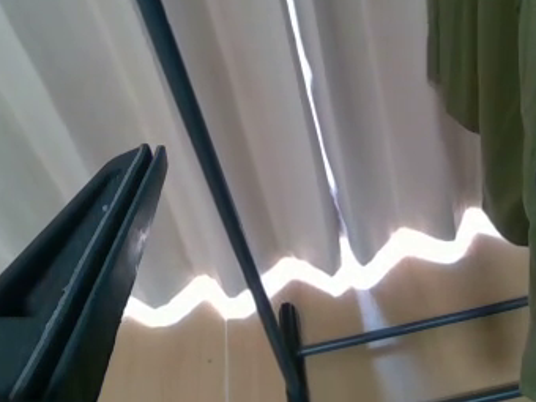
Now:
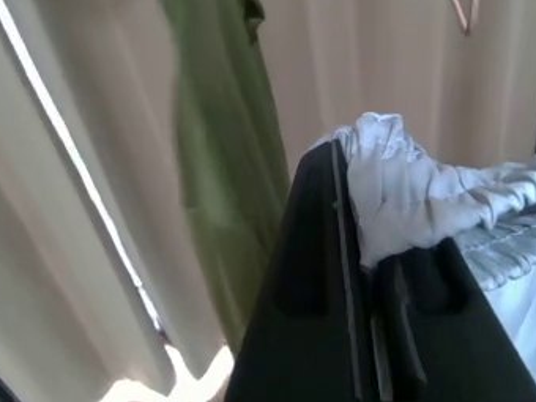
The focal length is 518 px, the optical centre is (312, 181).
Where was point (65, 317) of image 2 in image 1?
[254, 170]
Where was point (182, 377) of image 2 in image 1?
[347, 261]
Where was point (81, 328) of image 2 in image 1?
[265, 186]
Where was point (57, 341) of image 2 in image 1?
[244, 194]
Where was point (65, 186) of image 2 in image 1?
[274, 22]
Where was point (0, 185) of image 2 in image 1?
[219, 13]
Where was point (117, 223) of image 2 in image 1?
[315, 71]
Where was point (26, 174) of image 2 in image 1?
[242, 4]
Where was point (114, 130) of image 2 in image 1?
out of view
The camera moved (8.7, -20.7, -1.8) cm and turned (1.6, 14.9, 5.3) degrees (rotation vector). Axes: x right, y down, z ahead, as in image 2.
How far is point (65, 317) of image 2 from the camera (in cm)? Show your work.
Match in image 1: (254, 170)
Lens distortion: small
With the camera's turn undone = (254, 170) rotated by (-1.6, -14.9, -5.3) degrees = (110, 197)
Shift in y = 197 - 317 = -120 px
Pixels from centre = 197 - 181 = 16 px
Depth = (focal length * move down - pixels from centre * move ahead) / shift = (518 * (-20.7) - 16 * (-1.8)) / (-120) = (-10722.6 - (-28.8)) / (-120) = -10693.8 / (-120) = 89.1 cm
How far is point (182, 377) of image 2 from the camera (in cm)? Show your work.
Match in image 1: (347, 261)
Lens distortion: small
With the camera's turn undone = (347, 261) rotated by (-1.6, -14.9, -5.3) degrees = (219, 280)
Shift in y = 280 - 377 = -97 px
Pixels from centre = 280 - 181 = 99 px
Depth = (focal length * move down - pixels from centre * move ahead) / shift = (518 * (-20.7) - 99 * (-1.8)) / (-97) = (-10722.6 - (-178.2)) / (-97) = -10544.4 / (-97) = 108.7 cm
